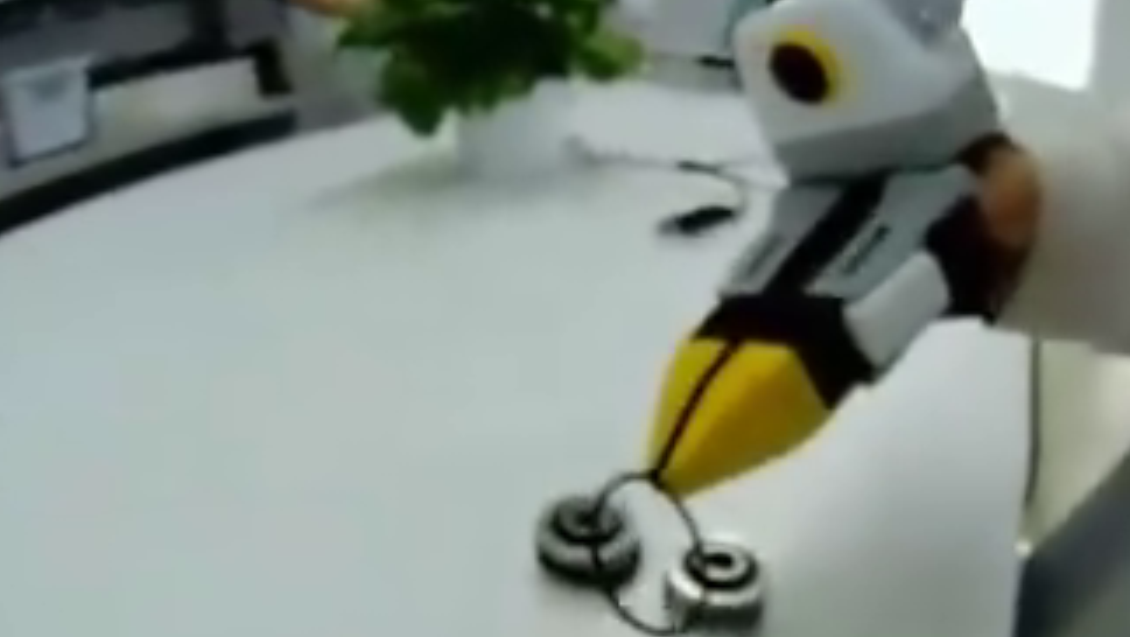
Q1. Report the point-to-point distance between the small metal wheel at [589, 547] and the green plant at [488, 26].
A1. 66.3 cm

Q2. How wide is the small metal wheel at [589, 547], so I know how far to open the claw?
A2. 4.0 cm

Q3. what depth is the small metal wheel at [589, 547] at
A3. 28.9 cm

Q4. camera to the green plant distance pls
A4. 72.6 cm

